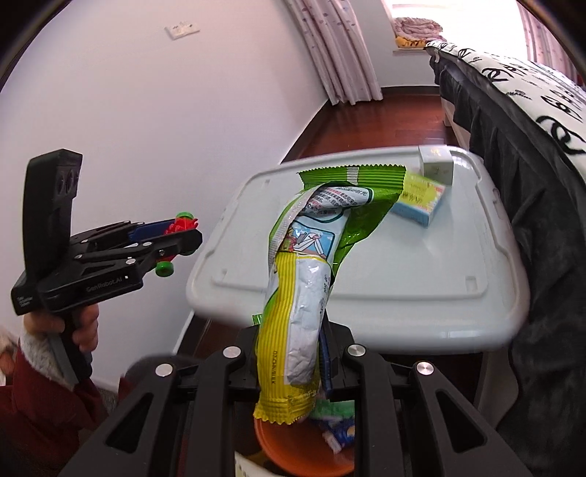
How far into the scene is pixel (197, 287), counting from the camera? No need to be exact. Spell it out. Answer: Forty-six centimetres.
What's the distance from my viewpoint to pixel (252, 154)? No need to be exact. Spell it out. Answer: One hundred one centimetres.
Looking at this photo, what's the depth of pixel (196, 371)? No need to be exact. Spell it out. Answer: Seven centimetres.
Farther one, pixel (266, 102) or pixel (240, 344)? Answer: Pixel (266, 102).
